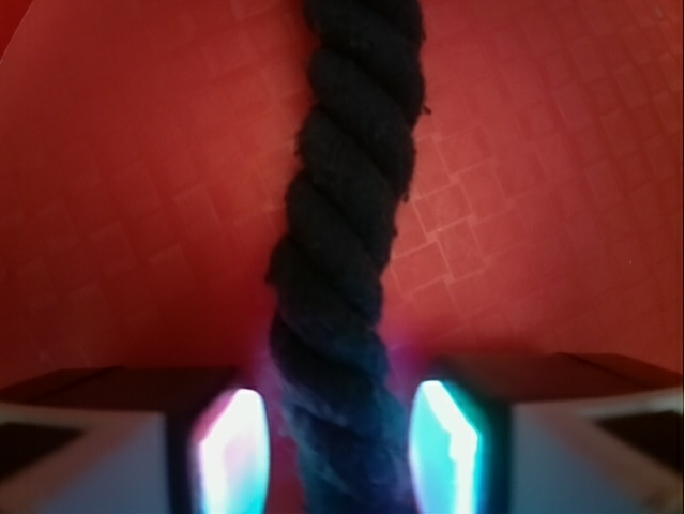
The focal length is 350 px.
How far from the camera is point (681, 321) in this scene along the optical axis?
0.09 m

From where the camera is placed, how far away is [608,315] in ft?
0.27

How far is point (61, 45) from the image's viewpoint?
7.2 cm

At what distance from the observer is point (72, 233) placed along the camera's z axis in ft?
0.24

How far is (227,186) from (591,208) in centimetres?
8.7

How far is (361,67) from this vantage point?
0.07 meters

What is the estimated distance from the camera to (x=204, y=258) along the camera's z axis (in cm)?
7.7

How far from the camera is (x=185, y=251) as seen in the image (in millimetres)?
77

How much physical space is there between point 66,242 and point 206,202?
0.03 meters

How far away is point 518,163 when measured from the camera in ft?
0.26

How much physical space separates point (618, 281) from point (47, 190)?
13.7cm

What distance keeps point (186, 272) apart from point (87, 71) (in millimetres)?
50

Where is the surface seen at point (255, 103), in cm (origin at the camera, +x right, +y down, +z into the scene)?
(-1.5, -3.5, 7.7)

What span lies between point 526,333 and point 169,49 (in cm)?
10.4

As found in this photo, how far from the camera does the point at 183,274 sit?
77mm

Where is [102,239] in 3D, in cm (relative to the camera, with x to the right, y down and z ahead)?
(-4.9, -0.5, 7.5)

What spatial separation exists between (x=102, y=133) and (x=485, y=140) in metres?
0.09

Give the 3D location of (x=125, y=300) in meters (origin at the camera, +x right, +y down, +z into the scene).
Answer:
(-0.044, 0.008, 0.076)
